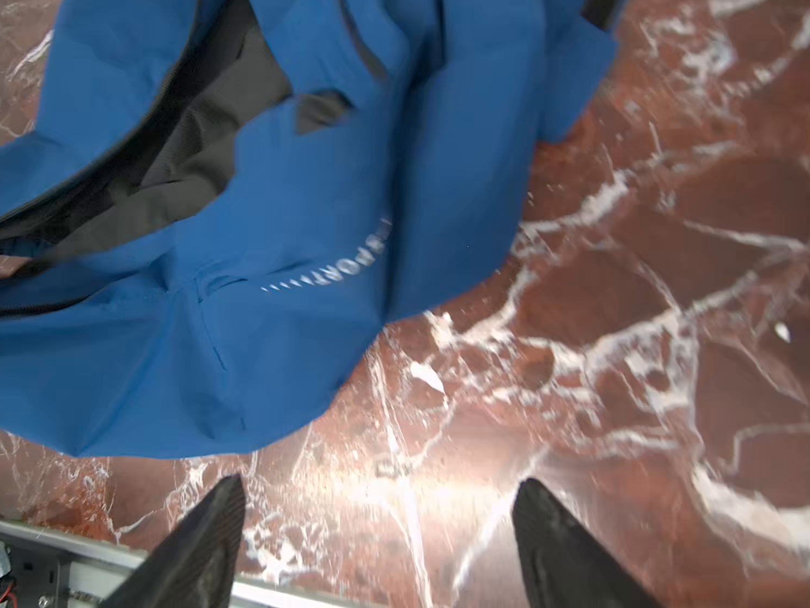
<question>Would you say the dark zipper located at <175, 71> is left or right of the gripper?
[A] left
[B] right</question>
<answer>[A] left</answer>
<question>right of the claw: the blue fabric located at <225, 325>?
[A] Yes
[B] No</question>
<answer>[B] No</answer>
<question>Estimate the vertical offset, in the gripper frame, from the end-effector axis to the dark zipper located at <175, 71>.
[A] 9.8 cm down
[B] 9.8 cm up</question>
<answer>[B] 9.8 cm up</answer>
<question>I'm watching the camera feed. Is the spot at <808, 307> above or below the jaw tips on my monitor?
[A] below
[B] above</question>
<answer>[B] above</answer>
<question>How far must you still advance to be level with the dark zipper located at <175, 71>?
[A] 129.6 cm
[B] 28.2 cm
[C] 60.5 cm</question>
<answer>[B] 28.2 cm</answer>
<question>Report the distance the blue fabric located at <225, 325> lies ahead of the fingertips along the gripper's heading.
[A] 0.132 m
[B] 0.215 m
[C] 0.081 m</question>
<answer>[A] 0.132 m</answer>
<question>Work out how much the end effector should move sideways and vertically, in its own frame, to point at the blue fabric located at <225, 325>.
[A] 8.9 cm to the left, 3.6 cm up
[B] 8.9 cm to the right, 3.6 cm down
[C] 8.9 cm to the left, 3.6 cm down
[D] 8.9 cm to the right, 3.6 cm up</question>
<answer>[C] 8.9 cm to the left, 3.6 cm down</answer>
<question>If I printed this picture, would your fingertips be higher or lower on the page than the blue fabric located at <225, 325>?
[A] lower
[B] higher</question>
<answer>[A] lower</answer>
